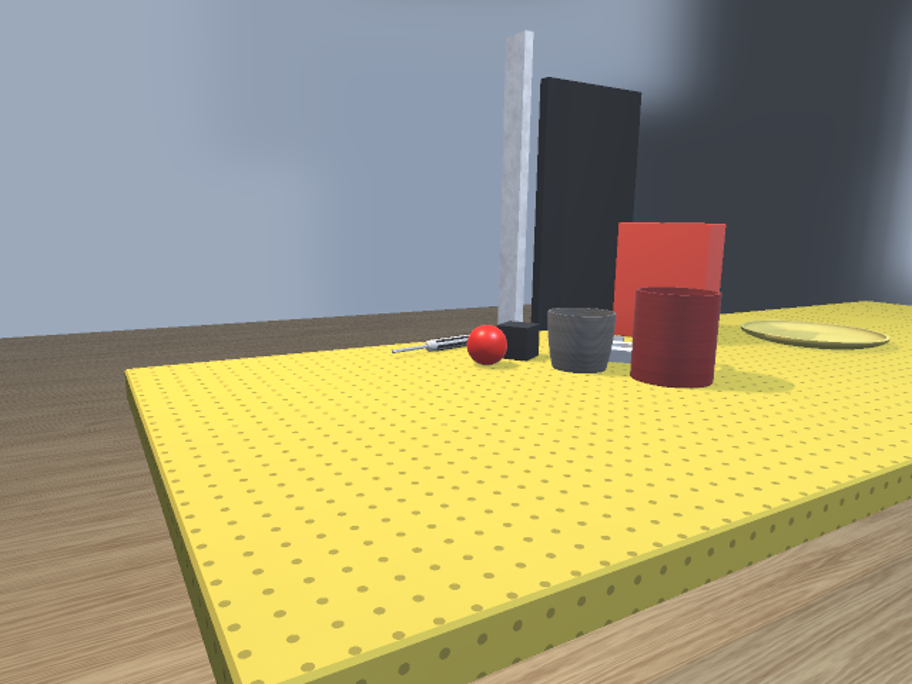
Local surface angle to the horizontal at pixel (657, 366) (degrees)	90 deg
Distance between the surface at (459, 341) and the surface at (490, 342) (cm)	11.2 centimetres
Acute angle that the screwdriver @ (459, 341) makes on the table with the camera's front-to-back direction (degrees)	47 deg
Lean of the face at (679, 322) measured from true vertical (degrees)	0 deg
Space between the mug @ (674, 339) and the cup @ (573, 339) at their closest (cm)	1.9 centimetres
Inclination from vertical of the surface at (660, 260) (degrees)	0 deg
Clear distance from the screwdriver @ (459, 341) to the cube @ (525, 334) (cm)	5.1 centimetres
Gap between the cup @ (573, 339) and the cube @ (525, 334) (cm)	2.4 centimetres
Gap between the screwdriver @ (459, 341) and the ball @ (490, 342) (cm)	6.1 centimetres
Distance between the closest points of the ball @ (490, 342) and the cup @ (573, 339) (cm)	4.4 centimetres
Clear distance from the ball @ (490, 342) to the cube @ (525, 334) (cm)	1.7 centimetres
